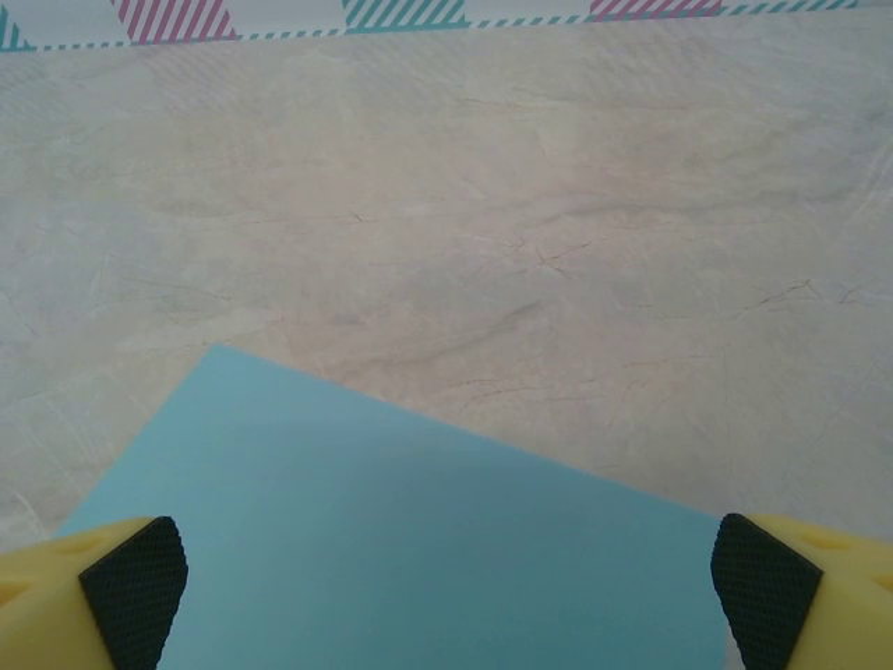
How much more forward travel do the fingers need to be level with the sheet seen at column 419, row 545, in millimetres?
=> 49
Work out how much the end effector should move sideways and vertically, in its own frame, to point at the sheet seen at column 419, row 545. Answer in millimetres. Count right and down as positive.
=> (-8, 53)
